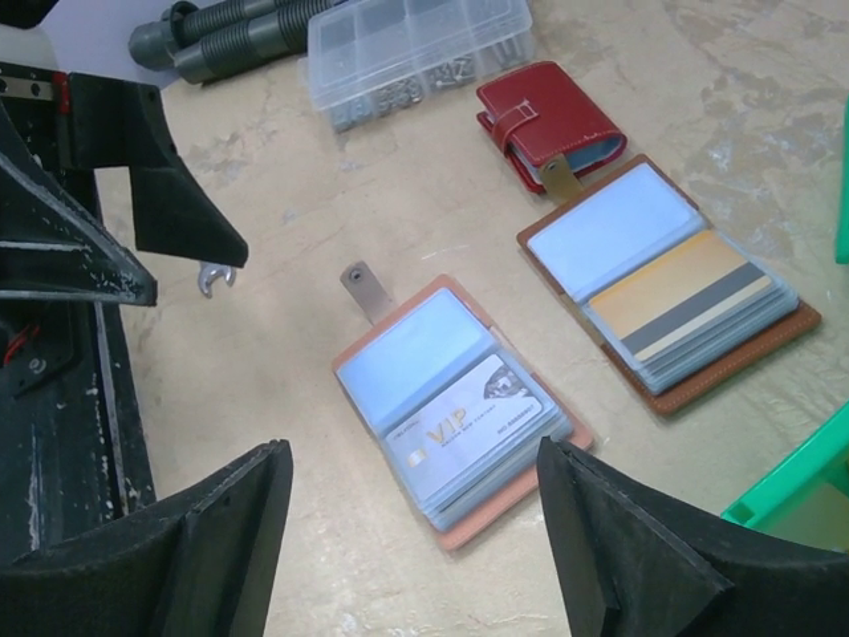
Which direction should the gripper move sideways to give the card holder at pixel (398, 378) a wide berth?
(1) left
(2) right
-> 2
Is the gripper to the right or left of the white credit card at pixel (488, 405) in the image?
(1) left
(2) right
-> 1
